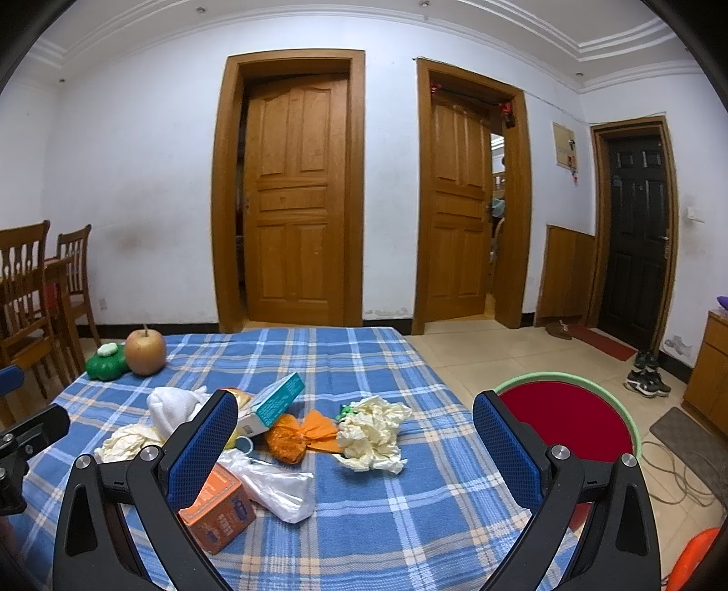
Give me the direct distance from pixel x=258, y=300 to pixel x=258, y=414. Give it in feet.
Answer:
Around 6.6ft.
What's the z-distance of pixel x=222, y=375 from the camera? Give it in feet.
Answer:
Around 1.1ft.
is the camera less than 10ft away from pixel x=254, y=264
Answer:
Yes.
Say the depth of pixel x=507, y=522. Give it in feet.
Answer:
Around 0.4ft.
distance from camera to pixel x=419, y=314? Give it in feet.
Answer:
Around 6.3ft.
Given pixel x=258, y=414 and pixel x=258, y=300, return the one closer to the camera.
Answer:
Pixel x=258, y=414.
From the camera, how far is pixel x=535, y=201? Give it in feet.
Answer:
Around 5.8ft.
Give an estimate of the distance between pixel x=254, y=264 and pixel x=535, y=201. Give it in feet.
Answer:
Around 7.4ft.
